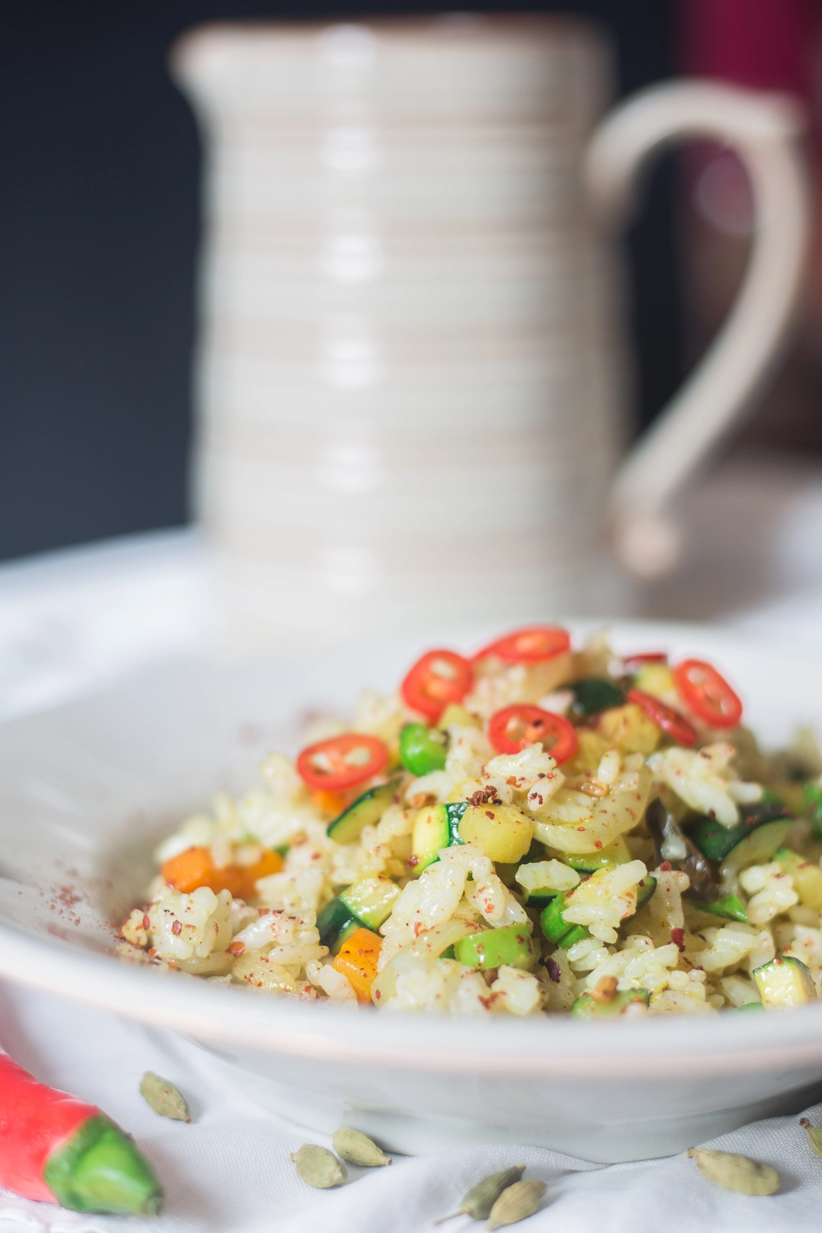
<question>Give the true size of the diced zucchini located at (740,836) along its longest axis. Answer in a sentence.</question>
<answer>That's around 0.7 inches.</answer>
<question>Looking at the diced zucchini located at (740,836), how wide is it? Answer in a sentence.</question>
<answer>It measures about 0.4 inches.</answer>
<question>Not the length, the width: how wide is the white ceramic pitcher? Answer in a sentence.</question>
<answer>That'd be about 5.4 inches.</answer>
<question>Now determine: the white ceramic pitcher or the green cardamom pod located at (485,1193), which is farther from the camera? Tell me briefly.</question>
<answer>The white ceramic pitcher, by depth.</answer>
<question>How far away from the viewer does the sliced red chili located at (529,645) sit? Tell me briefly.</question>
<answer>Around 15.2 inches.</answer>
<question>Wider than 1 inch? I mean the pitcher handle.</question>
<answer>yes</answer>
